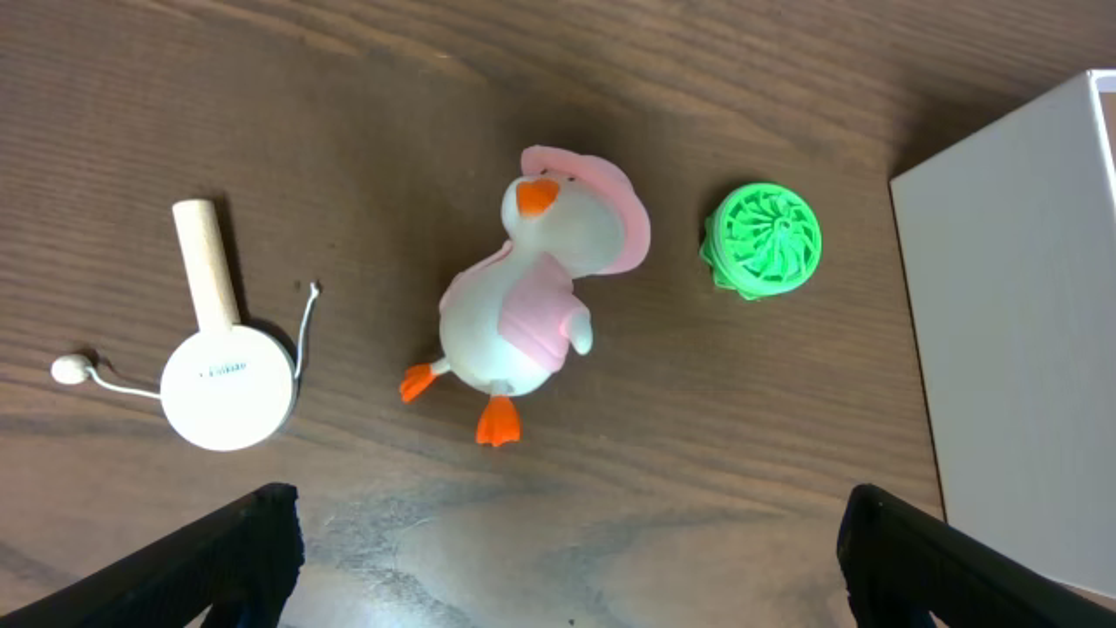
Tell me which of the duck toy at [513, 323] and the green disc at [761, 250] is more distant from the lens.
green disc
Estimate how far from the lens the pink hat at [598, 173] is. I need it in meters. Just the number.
0.225
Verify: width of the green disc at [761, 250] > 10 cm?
Nope
